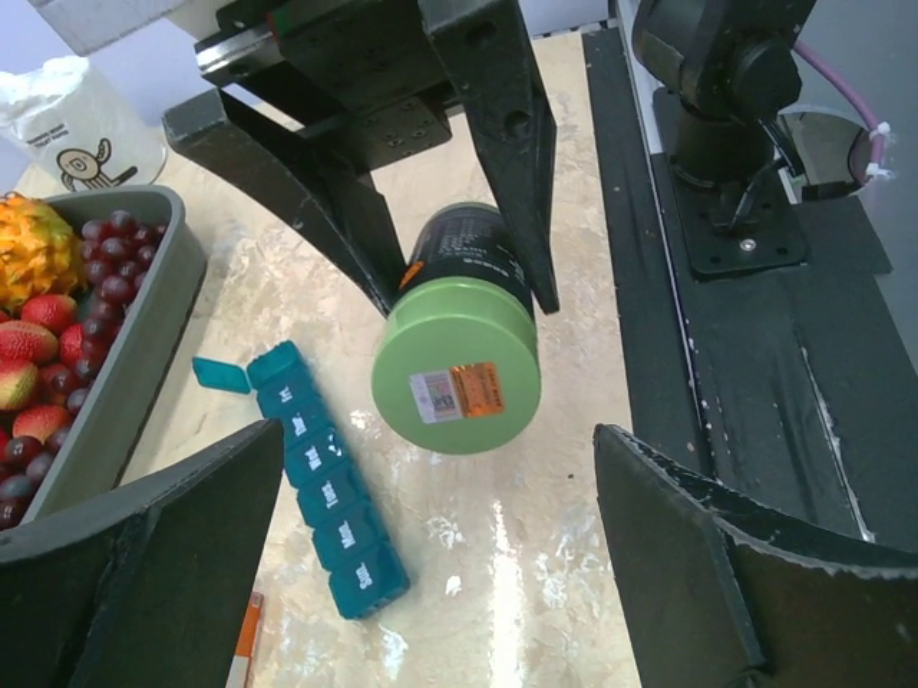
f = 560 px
- Exercise: find the lateral displacement from the fingertips to the green cap at column 456, row 380.
- Right: 0.2 in.
- how far till the fingertips are even with the green cap at column 456, row 380
- 0.8 in.
